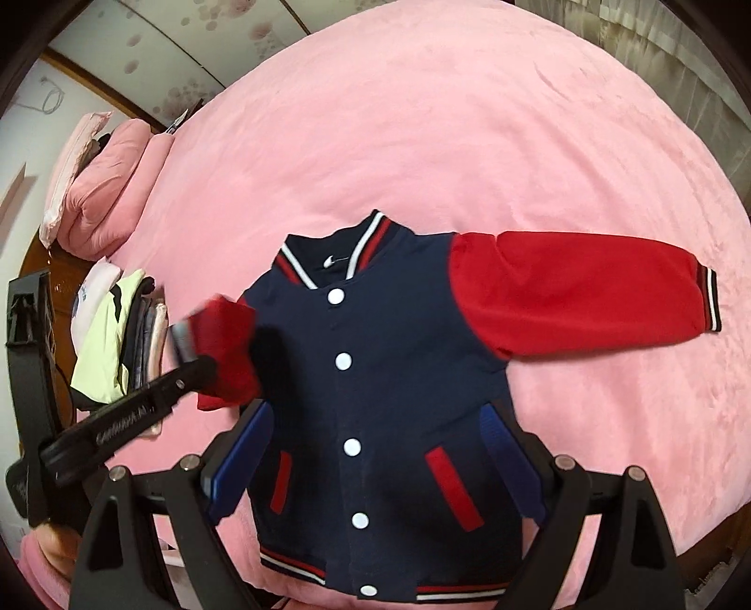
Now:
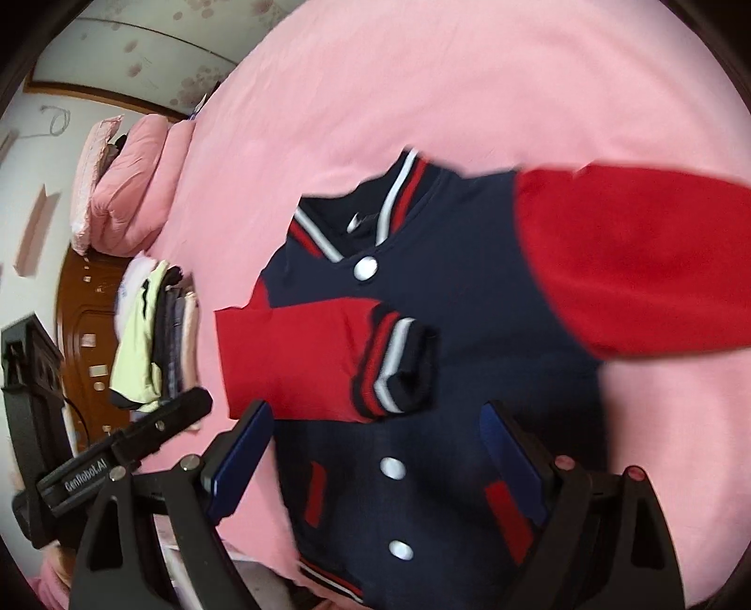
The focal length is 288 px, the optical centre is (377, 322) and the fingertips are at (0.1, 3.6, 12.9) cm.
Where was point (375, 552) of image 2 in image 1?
[339, 534]
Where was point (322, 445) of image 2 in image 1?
[290, 438]
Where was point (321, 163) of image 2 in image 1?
[304, 206]
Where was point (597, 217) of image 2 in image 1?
[504, 267]
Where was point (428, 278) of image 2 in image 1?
[382, 306]
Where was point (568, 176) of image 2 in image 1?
[489, 238]
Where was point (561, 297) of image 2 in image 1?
[475, 319]
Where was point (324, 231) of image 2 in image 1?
[304, 264]
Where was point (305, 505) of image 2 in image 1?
[271, 493]
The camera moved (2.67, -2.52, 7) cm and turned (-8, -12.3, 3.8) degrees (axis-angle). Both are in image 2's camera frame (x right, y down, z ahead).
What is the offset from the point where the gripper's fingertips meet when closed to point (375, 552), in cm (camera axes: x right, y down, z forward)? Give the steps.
Match in image 1: (339, 534)
Lens distortion: too large to triangulate
Estimated depth ≈ 18.9 cm
Right of the camera ≈ -0.2 cm
Down from the camera ≈ 19.8 cm
From the fingertips = (right, down, depth) - fingertips = (-0.2, 19.8, 18.9) - (0.1, 3.6, 12.9) = (-0.3, 16.2, 6.0) cm
If I closed now, would that point be between the fingertips? no
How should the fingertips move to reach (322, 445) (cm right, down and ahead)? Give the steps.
Match in image 1: (290, 438)
Lens distortion: small
Corrected for the turn = (290, 438) rotated by (8, 12.3, -3.8) degrees = (363, 393)
Disparity in y = 393 - 445 = -52 px
Pixels from centre = 393 - 322 = 71 px
Depth = (focal length * move down - pixels from centre * move ahead) / disparity = (288 * (-2.52) - 71 * 7) / (-52) = (-725.76 - 497) / (-52) = -1222.76 / (-52) = 23.5 cm
Right of the camera ≈ -4.9 cm
Down from the camera ≈ 10.9 cm
From the fingertips = (right, down, depth) - fingertips = (-4.9, 10.9, 23.5) - (0.1, 3.6, 12.9) = (-5.0, 7.3, 10.6) cm
If I closed now, would that point be between the fingertips? no
